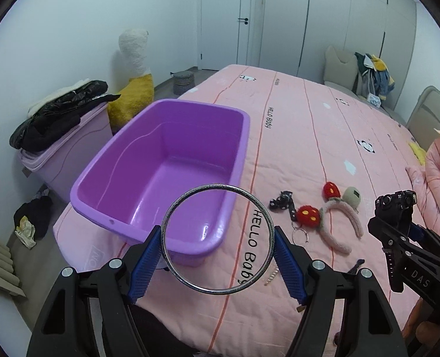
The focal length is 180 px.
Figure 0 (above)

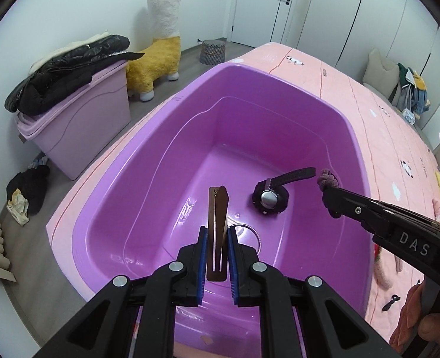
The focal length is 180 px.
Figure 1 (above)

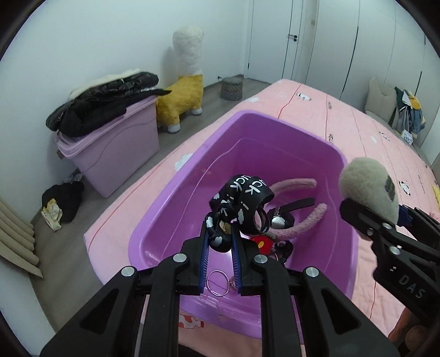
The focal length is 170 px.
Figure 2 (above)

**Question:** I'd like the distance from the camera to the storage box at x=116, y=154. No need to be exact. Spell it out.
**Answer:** eighty-six centimetres

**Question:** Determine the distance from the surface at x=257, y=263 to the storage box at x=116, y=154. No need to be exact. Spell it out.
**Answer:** one hundred three centimetres

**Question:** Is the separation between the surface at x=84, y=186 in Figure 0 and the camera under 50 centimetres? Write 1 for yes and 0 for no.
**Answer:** 1

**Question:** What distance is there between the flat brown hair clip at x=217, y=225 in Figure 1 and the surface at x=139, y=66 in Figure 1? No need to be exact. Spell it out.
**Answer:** one hundred thirty-one centimetres

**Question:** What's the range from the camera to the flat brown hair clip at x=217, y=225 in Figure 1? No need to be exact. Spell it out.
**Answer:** twelve centimetres

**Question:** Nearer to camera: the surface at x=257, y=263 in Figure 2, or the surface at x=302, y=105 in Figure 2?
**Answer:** the surface at x=257, y=263 in Figure 2

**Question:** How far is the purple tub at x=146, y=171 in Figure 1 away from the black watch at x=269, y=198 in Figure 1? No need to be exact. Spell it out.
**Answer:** twenty-three centimetres

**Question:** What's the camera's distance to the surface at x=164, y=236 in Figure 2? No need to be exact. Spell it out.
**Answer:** nineteen centimetres

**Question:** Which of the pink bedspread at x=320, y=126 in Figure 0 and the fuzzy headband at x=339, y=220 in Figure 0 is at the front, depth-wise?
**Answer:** the fuzzy headband

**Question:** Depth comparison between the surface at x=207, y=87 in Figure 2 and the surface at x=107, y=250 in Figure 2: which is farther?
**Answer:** the surface at x=207, y=87 in Figure 2

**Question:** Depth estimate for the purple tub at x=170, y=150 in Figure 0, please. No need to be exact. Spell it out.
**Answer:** fifty-three centimetres

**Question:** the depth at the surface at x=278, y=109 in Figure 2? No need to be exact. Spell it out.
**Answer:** seventy-five centimetres

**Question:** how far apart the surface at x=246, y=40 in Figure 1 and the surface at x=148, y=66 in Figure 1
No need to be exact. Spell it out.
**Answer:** two hundred eight centimetres

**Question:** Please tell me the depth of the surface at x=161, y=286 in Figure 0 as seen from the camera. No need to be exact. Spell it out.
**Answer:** thirty centimetres

